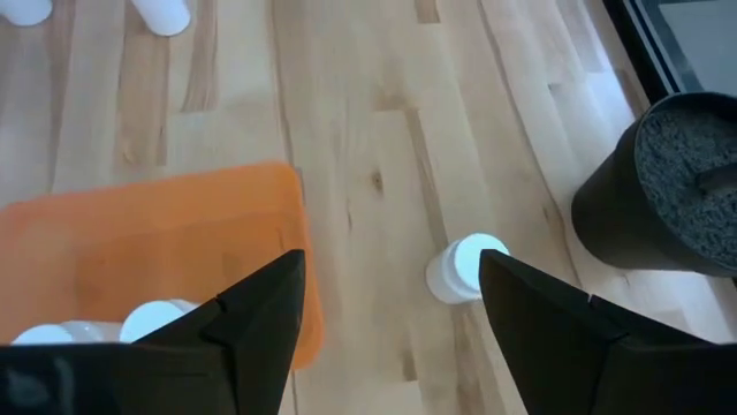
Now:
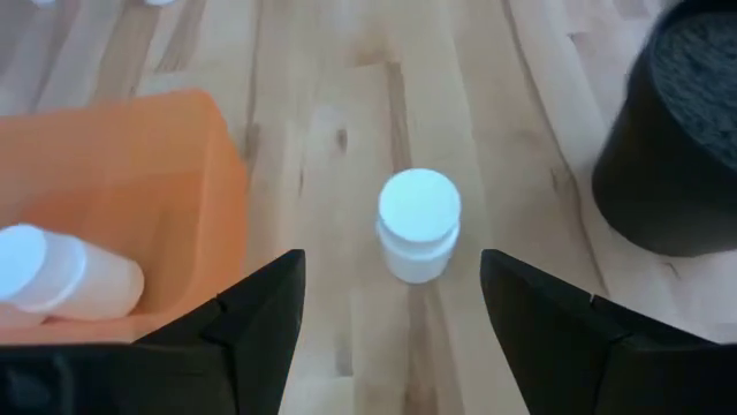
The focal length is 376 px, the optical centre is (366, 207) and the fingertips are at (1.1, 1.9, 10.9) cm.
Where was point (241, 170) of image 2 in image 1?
[301, 216]
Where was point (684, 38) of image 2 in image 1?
[647, 131]
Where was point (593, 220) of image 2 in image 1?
[573, 243]
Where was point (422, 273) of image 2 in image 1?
[459, 295]
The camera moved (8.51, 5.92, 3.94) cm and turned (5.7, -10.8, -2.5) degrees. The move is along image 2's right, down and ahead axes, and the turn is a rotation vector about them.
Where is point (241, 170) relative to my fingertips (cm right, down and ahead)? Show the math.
Same point in image 1: (301, 216)
Lens distortion: small
Without the rotation = (301, 216) rotated by (-5.7, 10.8, 2.5) degrees = (371, 252)
Disparity in x = 371 - 241 = 130 px
Pixels from centre = 371 - 366 = 5 px
Depth = (focal length * move right - pixels from centre * move ahead) / disparity = (376 * 8.51 - 5 * 3.94) / 130 = (3199.76 - 19.7) / 130 = 3180.06 / 130 = 24.5 cm
Right of the camera = (x - centre x) * depth / focal length = (241 - 366) * 24.5 / 376 = -8.1 cm
Down from the camera = (y - centre y) * depth / focal length = (170 - 207) * 24.5 / 376 = -2.4 cm
From the fingertips = (right, down, depth) - fingertips = (-8.1, -2.4, 24.5) - (1.1, 1.9, 10.9) = (-9.2, -4.3, 13.6) cm
Between the fingers? no
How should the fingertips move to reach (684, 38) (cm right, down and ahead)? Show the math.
Same point in image 1: (647, 131)
Lens distortion: small
Without the rotation = (647, 131) rotated by (-5.7, 10.8, 2.5) degrees = (774, 175)
Disparity in y = 175 - 38 = 137 px
Pixels from centre = 175 - 207 = -32 px
Depth = (focal length * move down - pixels from centre * move ahead) / disparity = (376 * 5.92 - (-32) * 3.94) / 137 = (2225.92 - (-126.08)) / 137 = 2352 / 137 = 17.2 cm
Right of the camera: about 14.8 cm
Down from the camera: about -7.8 cm
From the fingertips = (right, down, depth) - fingertips = (14.8, -7.8, 17.2) - (1.1, 1.9, 10.9) = (13.7, -9.7, 6.3) cm
Between the fingers? no
